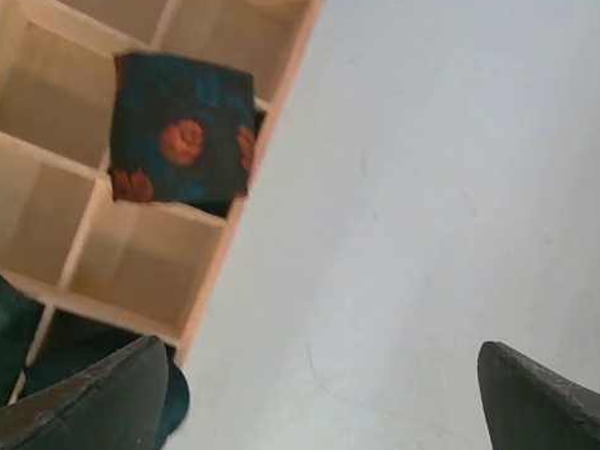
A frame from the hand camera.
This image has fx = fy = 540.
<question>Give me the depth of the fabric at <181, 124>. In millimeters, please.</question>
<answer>It's roughly 269 mm from the lens.</answer>
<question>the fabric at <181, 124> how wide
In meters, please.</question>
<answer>Approximately 0.077 m.</answer>
